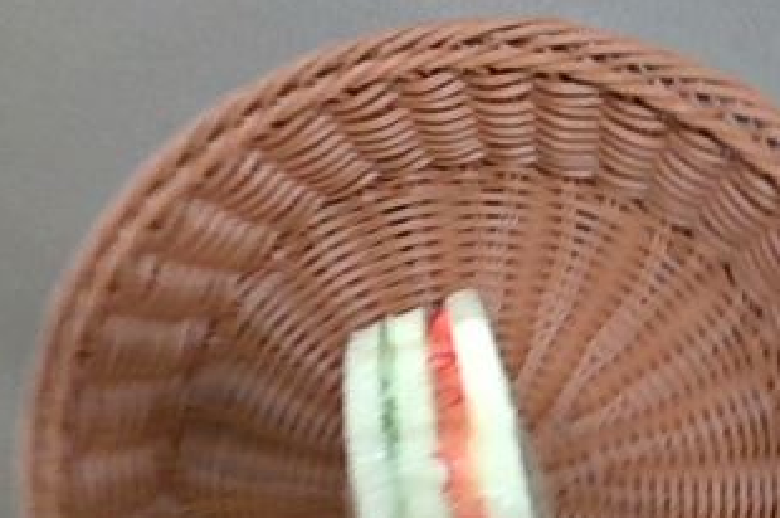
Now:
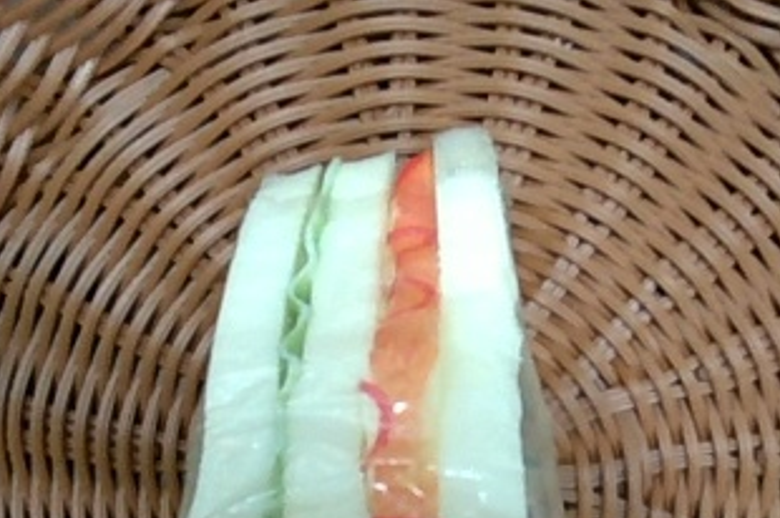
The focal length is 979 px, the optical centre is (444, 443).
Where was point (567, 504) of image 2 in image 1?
[559, 492]
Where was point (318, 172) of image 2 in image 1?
[380, 326]
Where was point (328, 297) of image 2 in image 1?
[404, 405]
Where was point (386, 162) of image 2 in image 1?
[419, 315]
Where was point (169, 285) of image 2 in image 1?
[300, 399]
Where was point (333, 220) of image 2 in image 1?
[396, 358]
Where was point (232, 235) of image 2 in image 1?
[333, 362]
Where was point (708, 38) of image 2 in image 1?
[600, 199]
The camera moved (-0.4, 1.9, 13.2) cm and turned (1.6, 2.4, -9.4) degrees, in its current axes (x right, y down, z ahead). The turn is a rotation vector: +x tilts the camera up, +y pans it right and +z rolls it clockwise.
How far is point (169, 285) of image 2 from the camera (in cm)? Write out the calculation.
Same point in image 1: (300, 399)
Lens distortion: small
Corrected for the turn = (300, 399) rotated by (-1.6, -2.4, 9.4) degrees = (265, 400)
Parallax in y = 400 - 285 = 115 px
Pixels from centre = 400 - 443 = -43 px
Depth = (focal length * move down - pixels from centre * move ahead) / parallax = (979 * 1.9 - (-43) * 13.2) / 115 = (1860.1 - (-567.6)) / 115 = 2427.7 / 115 = 21.1 cm
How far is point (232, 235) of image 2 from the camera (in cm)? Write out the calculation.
Same point in image 1: (333, 362)
Lens distortion: small
Corrected for the turn = (333, 362) rotated by (-1.6, -2.4, 9.4) degrees = (304, 369)
Parallax in y = 369 - 235 = 134 px
Pixels from centre = 369 - 443 = -74 px
Depth = (focal length * move down - pixels from centre * move ahead) / parallax = (979 * 1.9 - (-74) * 13.2) / 134 = (1860.1 - (-976.8)) / 134 = 2836.9 / 134 = 21.2 cm
